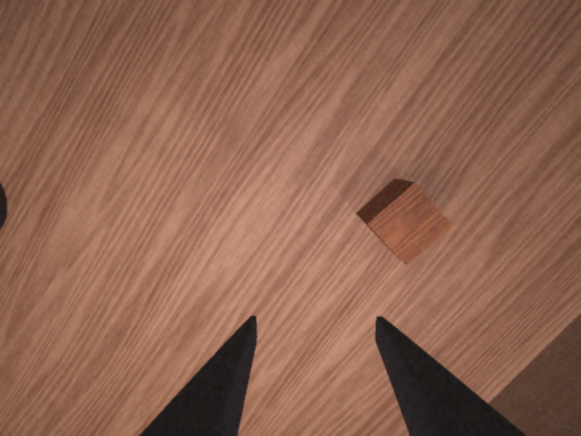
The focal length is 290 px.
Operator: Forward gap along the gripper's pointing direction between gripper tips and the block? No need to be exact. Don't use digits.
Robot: Ninety-nine millimetres.
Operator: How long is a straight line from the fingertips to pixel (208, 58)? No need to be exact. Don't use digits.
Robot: Two hundred forty-five millimetres.
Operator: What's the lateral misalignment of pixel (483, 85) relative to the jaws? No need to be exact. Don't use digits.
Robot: One hundred fifty-six millimetres right.
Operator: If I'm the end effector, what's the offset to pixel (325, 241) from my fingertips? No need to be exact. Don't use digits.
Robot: Seventeen millimetres right / four millimetres up / one hundred forty-eight millimetres forward.
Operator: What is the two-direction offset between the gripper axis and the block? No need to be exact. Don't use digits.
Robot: Seventy-six millimetres right / thirty-seven millimetres up.
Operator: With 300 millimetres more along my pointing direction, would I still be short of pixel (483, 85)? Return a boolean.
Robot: False
